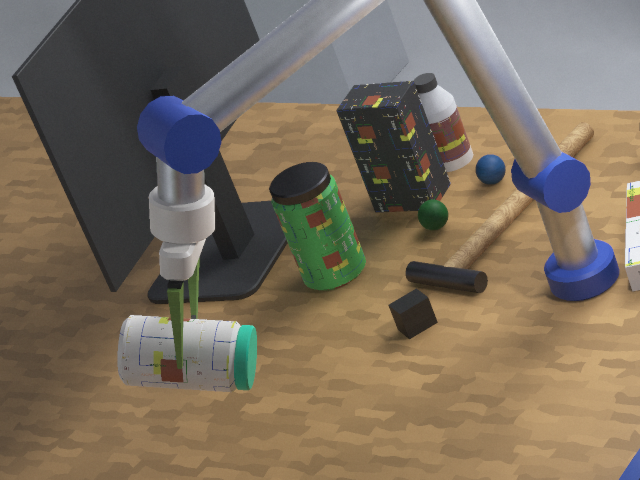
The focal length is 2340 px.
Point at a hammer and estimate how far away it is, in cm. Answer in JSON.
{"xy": [486, 234], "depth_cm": 294.5}
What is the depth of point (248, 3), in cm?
499.9
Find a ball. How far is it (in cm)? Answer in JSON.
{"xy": [433, 215], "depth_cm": 301.0}
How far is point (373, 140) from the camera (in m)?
3.048
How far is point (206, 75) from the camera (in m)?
3.129
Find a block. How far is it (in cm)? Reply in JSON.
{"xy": [413, 313], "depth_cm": 283.4}
